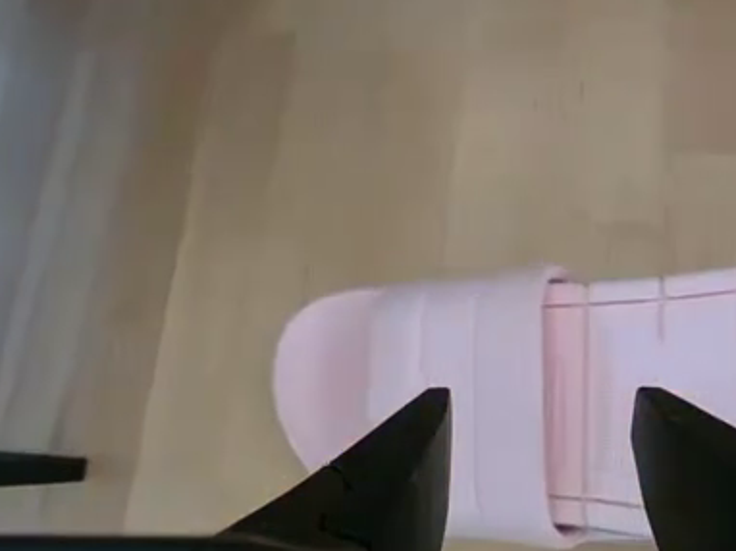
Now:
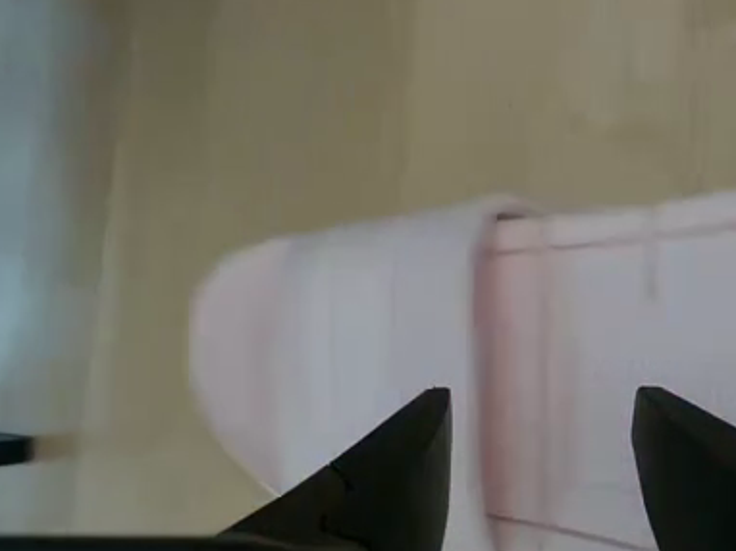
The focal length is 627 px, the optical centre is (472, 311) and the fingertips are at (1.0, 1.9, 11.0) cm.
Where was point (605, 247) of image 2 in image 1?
[628, 304]
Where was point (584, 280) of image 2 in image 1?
[613, 327]
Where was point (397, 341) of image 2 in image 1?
[479, 369]
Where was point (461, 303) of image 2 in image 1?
[530, 341]
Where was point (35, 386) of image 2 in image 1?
[91, 413]
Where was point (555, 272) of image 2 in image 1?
[592, 321]
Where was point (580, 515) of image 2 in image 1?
[617, 491]
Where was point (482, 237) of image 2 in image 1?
[544, 295]
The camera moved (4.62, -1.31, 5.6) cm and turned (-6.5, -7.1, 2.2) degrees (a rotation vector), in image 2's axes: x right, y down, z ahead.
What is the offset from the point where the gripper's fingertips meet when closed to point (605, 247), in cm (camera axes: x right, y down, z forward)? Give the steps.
Same point in image 1: (628, 304)
Lens distortion: small
Corrected for the turn = (628, 304) rotated by (6.5, 7.1, -2.2) degrees = (714, 223)
Parallax in x = 714 - 605 = 109 px
Pixels from centre = 714 - 472 = 242 px
Depth = (focal length * move right - pixels from centre * move ahead) / parallax = (627 * 4.62 - 242 * 5.6) / 109 = (2896.74 - 1355.2) / 109 = 1541.54 / 109 = 14.1 cm
Right of the camera = (x - centre x) * depth / focal length = (605 - 472) * 14.1 / 627 = 3.0 cm
Down from the camera = (y - centre y) * depth / focal length = (247 - 311) * 14.1 / 627 = -1.4 cm
From the fingertips = (right, down, depth) - fingertips = (3.0, -1.4, 14.1) - (1.0, 1.9, 11.0) = (2.0, -3.3, 3.1) cm
Is that point where the fingertips would close? no
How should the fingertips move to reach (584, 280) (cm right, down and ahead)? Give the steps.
Same point in image 1: (613, 327)
Lens distortion: small
Corrected for the turn = (613, 327) rotated by (6.5, 7.1, -2.2) degrees = (697, 248)
Parallax in x = 697 - 584 = 113 px
Pixels from centre = 697 - 472 = 225 px
Depth = (focal length * move right - pixels from centre * move ahead) / parallax = (627 * 4.62 - 225 * 5.6) / 113 = (2896.74 - 1260) / 113 = 1636.74 / 113 = 14.5 cm
Right of the camera = (x - centre x) * depth / focal length = (584 - 472) * 14.5 / 627 = 2.6 cm
Down from the camera = (y - centre y) * depth / focal length = (280 - 311) * 14.5 / 627 = -0.7 cm
From the fingertips = (right, down, depth) - fingertips = (2.6, -0.7, 14.5) - (1.0, 1.9, 11.0) = (1.6, -2.6, 3.5) cm
Is that point where the fingertips would close? no
